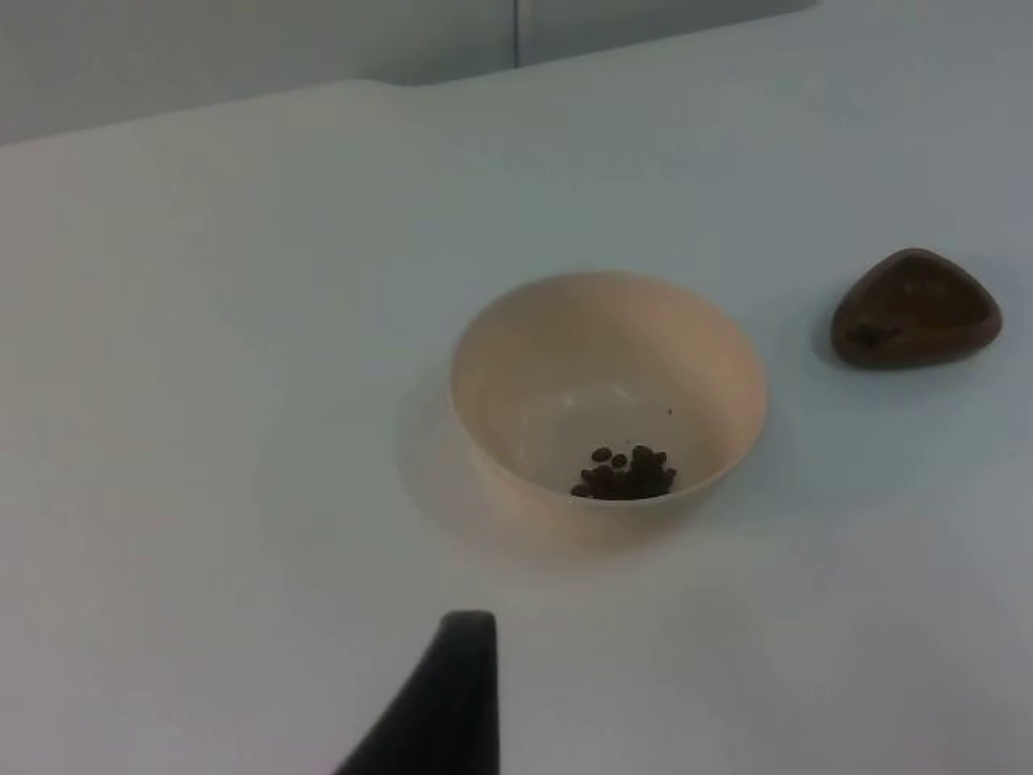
Tell me the width of the cup near (915, 309) in the real world. Answer in a sentence. Edge to edge, the cup near (915, 309) spans 9.2 cm.
How far from the cup near (915, 309) is the bowl near (533, 372)? Answer in a sentence. A string stretched from the bowl near (533, 372) to the cup near (915, 309) would measure 22.6 cm.
Depth reading at the cup near (915, 309)? Answer in a sentence. The cup near (915, 309) lies at roughly 56.2 cm from the camera.
Looking at this photo, what's the depth of the bowl near (533, 372)? Answer in a sentence. The range from the camera to the bowl near (533, 372) is 50.7 cm.
